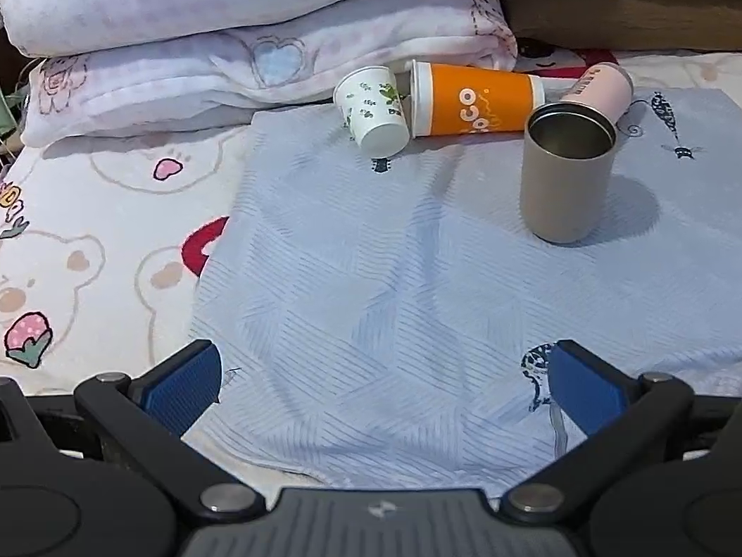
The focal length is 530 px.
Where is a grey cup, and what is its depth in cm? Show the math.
Location: (569, 142)
Edge pixels: (562, 244), (573, 102)
Apparent span = √((573 - 562)² + (244 - 102)²) = 142 px
Physical span ≈ 12.0 cm
Depth = focal length × physical span / apparent span = 530 × 12.0 / 142 = 44.8 cm
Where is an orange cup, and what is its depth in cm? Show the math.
Location: (452, 98)
Edge pixels: (478, 68), (478, 132)
Apparent span = 132 - 68 = 64 px
Physical span ≈ 6.6 cm
Depth = focal length × physical span / apparent span = 530 × 6.6 / 64 = 54.7 cm
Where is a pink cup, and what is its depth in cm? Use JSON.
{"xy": [605, 88], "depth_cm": 49.7}
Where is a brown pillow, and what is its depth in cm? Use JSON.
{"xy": [550, 5], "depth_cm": 62.6}
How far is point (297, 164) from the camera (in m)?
0.555
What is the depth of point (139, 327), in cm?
45.8
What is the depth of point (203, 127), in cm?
63.7
